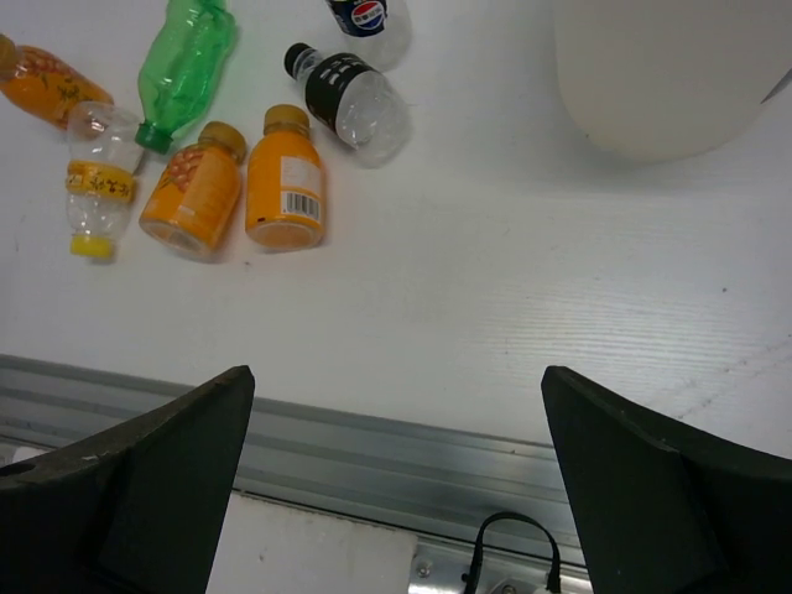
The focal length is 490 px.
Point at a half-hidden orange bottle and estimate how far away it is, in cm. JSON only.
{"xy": [285, 222], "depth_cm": 37.7}
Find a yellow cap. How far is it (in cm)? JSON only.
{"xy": [89, 246], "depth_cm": 46.5}
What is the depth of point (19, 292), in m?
0.516
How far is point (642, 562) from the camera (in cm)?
8.8
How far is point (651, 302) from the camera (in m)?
0.344
